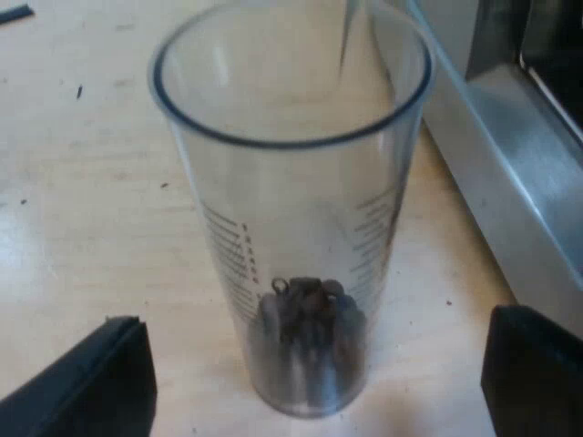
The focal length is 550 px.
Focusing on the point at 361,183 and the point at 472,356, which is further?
the point at 472,356

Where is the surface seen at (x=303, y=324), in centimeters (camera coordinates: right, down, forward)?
(0.1, 2.3, 13.5)

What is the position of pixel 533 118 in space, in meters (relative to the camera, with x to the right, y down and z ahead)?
(0.078, -0.038, 0.185)

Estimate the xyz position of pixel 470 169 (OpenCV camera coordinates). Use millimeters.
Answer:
(63, -23, 203)

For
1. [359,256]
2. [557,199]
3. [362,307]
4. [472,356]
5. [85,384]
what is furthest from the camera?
[472,356]

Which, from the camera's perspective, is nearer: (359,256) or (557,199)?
(359,256)

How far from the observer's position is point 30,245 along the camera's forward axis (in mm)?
230

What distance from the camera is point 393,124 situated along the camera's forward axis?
0.09 m

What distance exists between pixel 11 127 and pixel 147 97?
0.07m

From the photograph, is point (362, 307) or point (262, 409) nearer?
point (362, 307)

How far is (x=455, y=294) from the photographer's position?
0.21 m

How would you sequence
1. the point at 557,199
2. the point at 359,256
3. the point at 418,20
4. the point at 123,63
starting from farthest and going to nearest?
1. the point at 123,63
2. the point at 418,20
3. the point at 557,199
4. the point at 359,256

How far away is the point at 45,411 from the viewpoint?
8.0 cm

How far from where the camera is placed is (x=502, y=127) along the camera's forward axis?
0.19 metres

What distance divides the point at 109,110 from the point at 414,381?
0.681 feet

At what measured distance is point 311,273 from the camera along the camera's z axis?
11.7 centimetres

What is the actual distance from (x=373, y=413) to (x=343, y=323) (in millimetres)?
53

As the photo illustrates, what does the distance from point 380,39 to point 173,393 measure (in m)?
0.13

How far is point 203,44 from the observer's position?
115 millimetres

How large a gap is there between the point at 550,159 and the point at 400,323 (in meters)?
0.07

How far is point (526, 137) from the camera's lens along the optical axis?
7.14 inches

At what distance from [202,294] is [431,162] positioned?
0.397ft

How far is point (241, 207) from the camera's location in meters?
0.10
